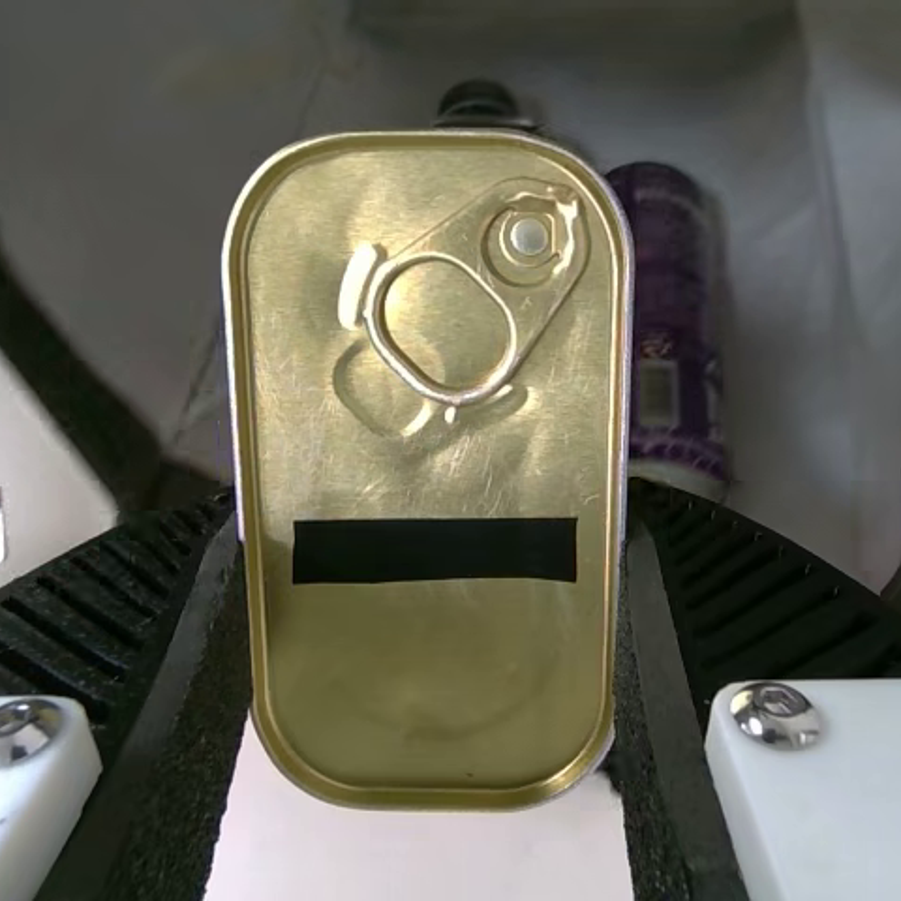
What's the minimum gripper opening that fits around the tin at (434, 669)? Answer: Approx. 5.1cm
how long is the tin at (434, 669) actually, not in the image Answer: Approx. 9.2cm
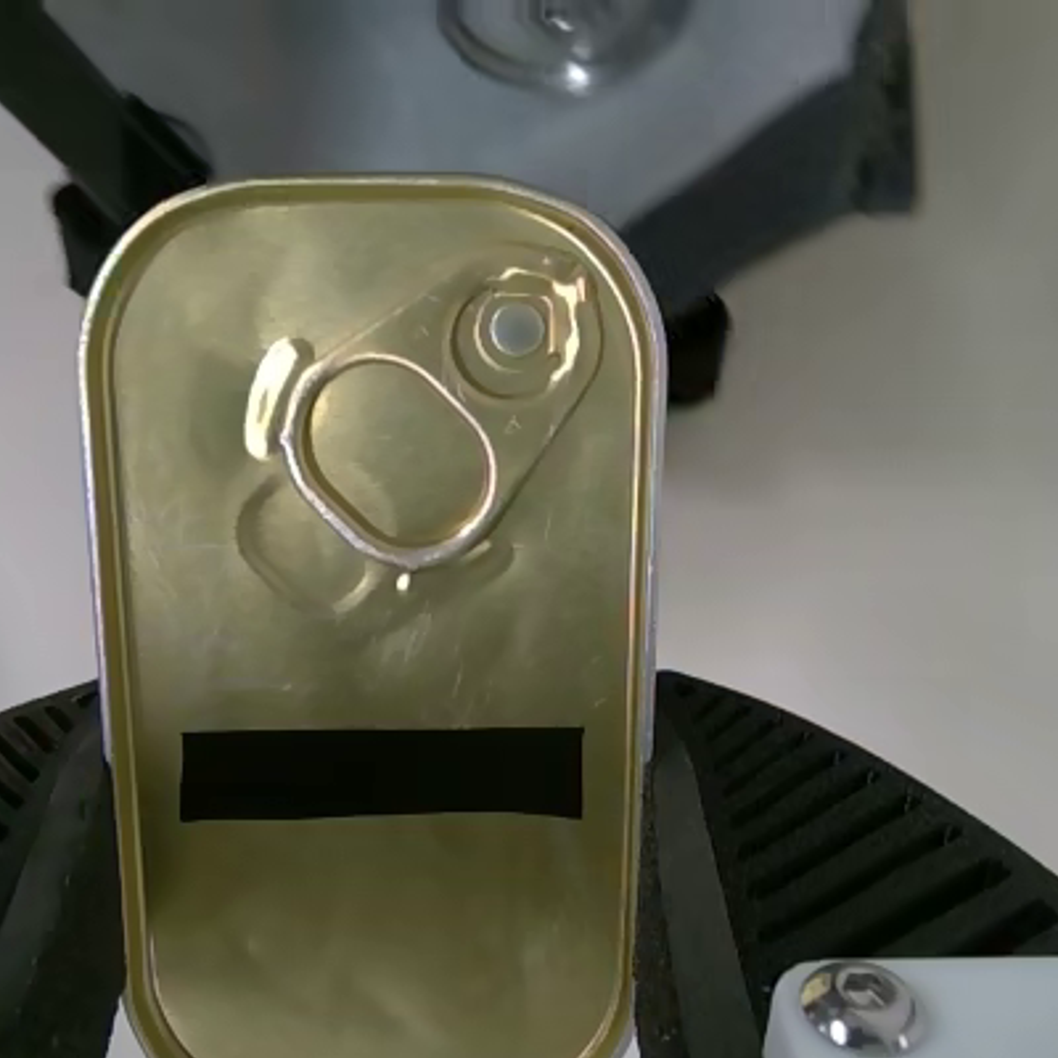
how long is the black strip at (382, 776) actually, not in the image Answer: Approx. 3.9cm
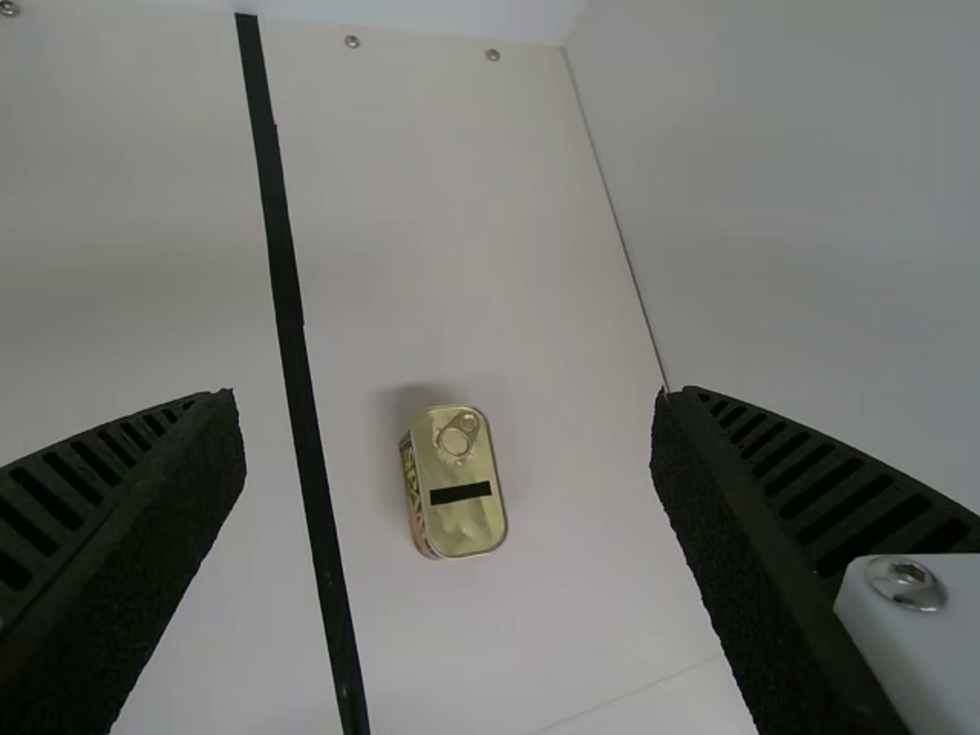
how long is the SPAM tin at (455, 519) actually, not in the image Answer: Approx. 9.9cm
